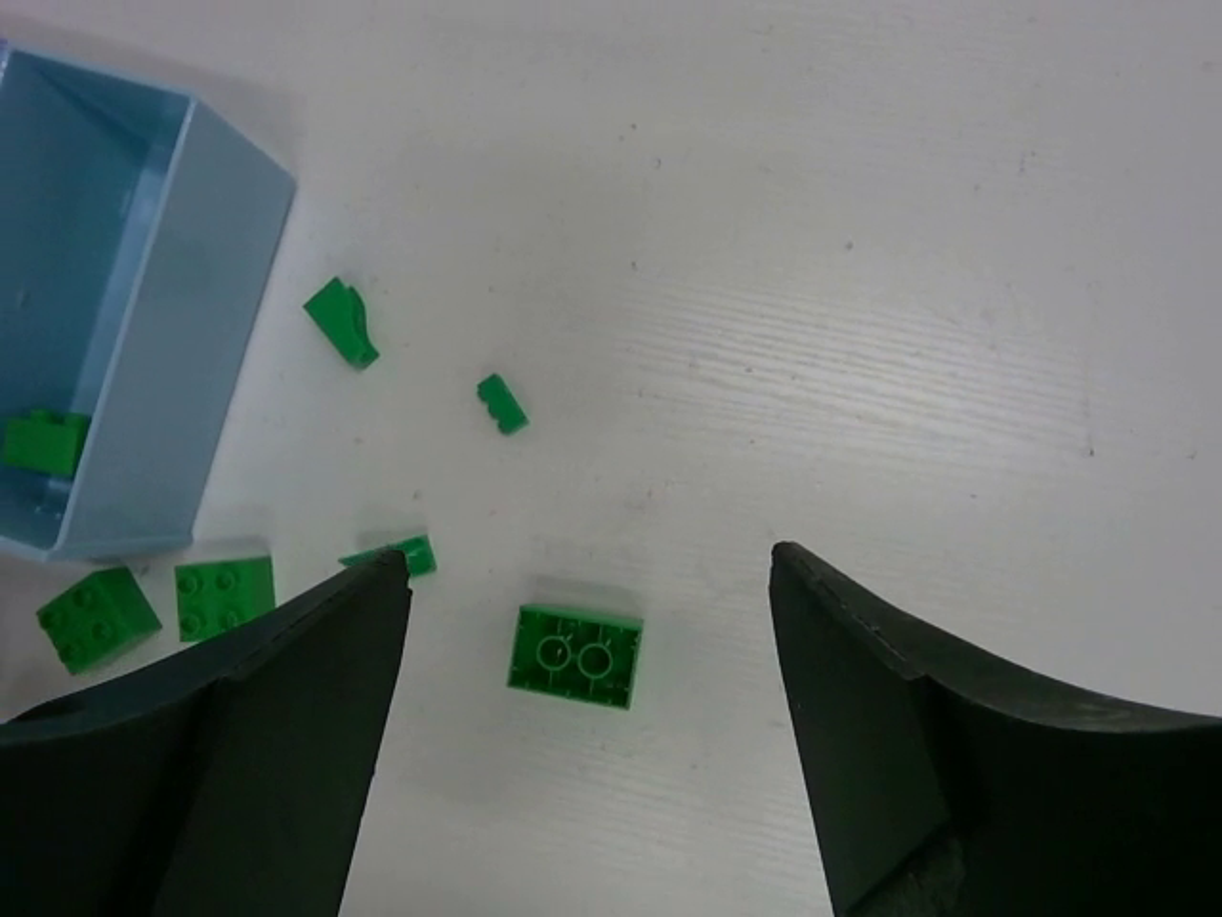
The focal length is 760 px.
### Which side edge of the frame is the light blue plastic bin located at (x=146, y=300) closest to: left or right?
left

### Laying a cloth over one half of the frame, right or left, which half leaves the lime-green square plastic brick located at (x=222, y=597) covered?
left

### Is the dark green lego located at (x=575, y=654) the wrong answer to 'which is more to the left in this image, the dark green lego located at (x=575, y=654) or the lime-green square plastic brick located at (x=222, y=597)?'
yes

